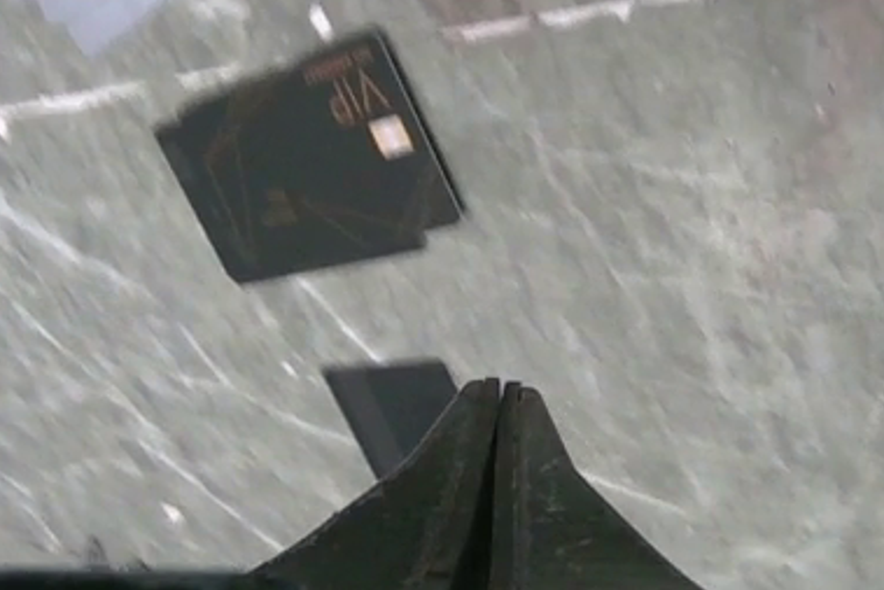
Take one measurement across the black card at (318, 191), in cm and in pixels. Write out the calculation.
True size ≈ 5.8 cm
Endpoints: (265, 75), (350, 262)
Size in pixels = √((350 − 265)² + (262 − 75)²) = 205 px
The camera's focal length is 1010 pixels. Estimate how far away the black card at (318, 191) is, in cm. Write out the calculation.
Distance from the camera = focal length × true size ÷ size in pixels = 1010 × 5.8 ÷ 205 = 28.6 cm
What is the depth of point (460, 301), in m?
0.28
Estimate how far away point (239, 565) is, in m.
0.43
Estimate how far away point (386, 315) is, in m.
0.30
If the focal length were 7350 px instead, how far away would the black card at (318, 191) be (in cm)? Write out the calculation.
Distance from the camera = focal length × true size ÷ size in pixels = 7350 × 5.8 ÷ 205 = 208.0 cm
